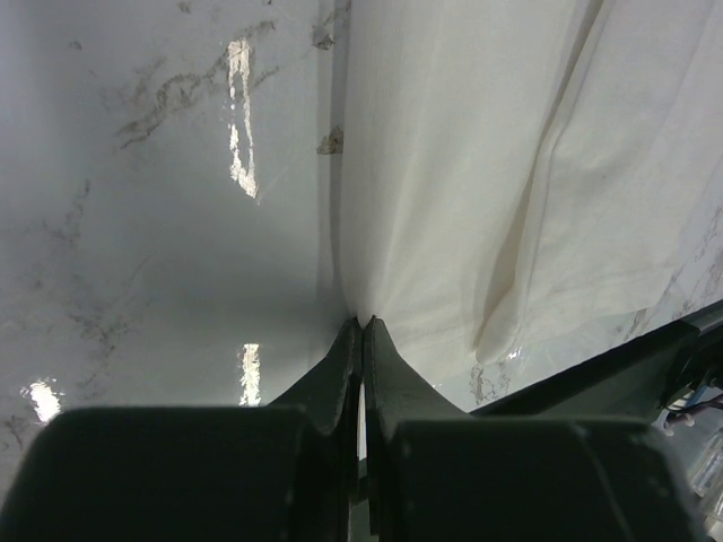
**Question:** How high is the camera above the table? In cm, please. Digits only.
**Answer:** 10.3

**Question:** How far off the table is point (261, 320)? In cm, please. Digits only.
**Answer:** 0.0

